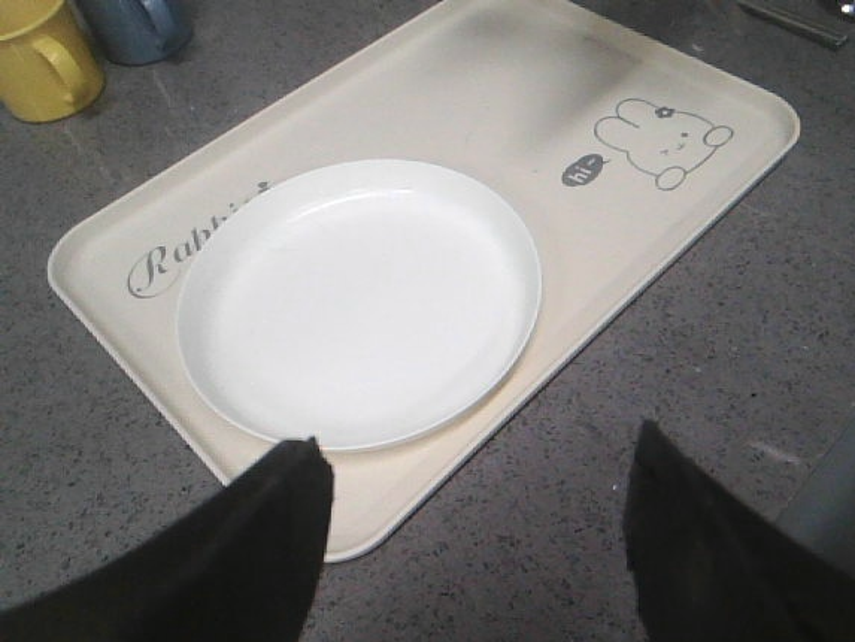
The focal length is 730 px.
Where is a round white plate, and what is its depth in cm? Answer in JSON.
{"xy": [363, 302], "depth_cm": 38.4}
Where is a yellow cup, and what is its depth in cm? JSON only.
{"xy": [51, 75], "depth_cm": 47.0}
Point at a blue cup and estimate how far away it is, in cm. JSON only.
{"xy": [138, 30], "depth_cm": 50.8}
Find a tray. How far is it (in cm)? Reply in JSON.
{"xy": [618, 142], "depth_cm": 44.6}
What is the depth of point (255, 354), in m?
0.37
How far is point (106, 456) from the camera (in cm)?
34.8
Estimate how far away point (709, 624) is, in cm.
8.9
